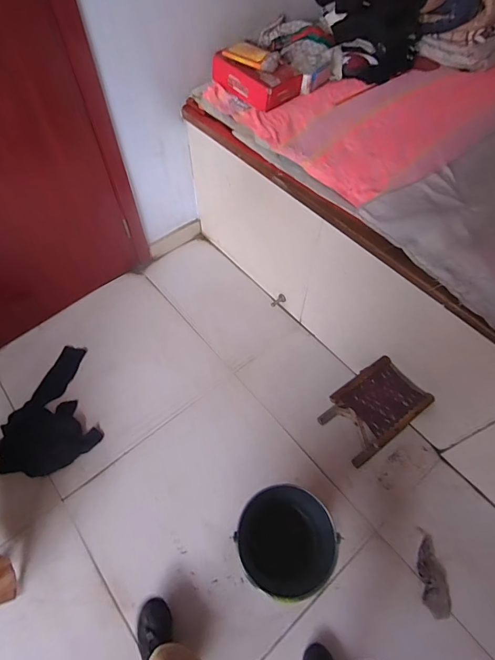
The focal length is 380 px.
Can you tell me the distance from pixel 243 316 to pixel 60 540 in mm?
1089

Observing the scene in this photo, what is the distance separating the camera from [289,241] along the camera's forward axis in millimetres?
1468

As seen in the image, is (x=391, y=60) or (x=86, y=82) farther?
(x=391, y=60)

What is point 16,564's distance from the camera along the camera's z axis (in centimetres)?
123.1

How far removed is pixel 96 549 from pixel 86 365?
2.321ft

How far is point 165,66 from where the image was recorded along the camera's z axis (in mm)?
1374

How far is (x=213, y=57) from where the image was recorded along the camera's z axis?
4.780 feet

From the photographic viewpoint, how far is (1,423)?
1461 mm

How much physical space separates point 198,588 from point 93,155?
1585 mm

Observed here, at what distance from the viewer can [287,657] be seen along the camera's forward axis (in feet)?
3.67

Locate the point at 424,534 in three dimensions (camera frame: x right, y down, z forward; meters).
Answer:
(0.611, 0.704, 1.294)

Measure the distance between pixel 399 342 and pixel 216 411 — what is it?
741mm

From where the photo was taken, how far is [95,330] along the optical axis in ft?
5.60

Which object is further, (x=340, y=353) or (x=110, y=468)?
(x=340, y=353)

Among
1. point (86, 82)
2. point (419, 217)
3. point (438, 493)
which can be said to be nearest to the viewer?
point (419, 217)

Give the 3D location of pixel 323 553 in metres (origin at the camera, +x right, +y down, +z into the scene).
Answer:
(0.218, 0.637, 1.072)

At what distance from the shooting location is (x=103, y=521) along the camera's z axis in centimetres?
130.7

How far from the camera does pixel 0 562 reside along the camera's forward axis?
1.18 m

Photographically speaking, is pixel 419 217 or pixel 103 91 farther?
pixel 103 91

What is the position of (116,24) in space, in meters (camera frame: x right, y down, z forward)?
(-0.415, -0.972, 1.193)

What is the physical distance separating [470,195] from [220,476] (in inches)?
50.86

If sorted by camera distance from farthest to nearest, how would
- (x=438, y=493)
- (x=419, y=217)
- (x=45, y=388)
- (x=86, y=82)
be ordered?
1. (x=45, y=388)
2. (x=438, y=493)
3. (x=86, y=82)
4. (x=419, y=217)

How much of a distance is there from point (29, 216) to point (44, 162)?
0.716 ft
